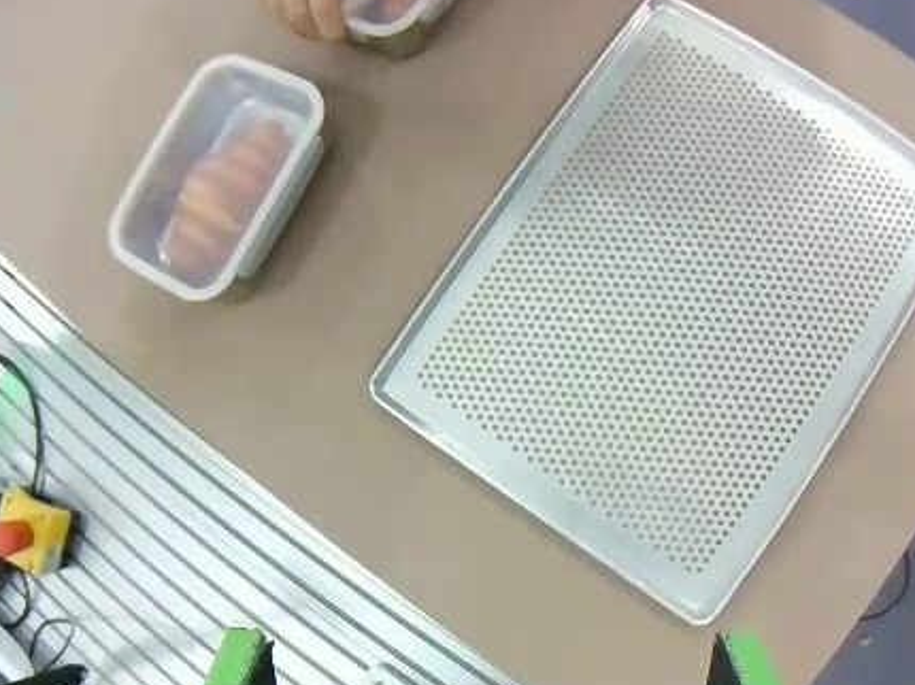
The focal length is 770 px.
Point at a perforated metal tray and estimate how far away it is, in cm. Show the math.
Location: (686, 305)
Edges: (511, 179), (848, 416)
Size in the image = sqrt((848 - 511)^2 + (416 - 179)^2) = 412 px
True size: about 31.1 cm
Distance from the camera = focal length * true size / size in the image = 770 * 31.1 / 412 = 58.1 cm
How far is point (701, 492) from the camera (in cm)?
54.3
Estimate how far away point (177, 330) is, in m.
0.612
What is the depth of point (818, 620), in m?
0.525
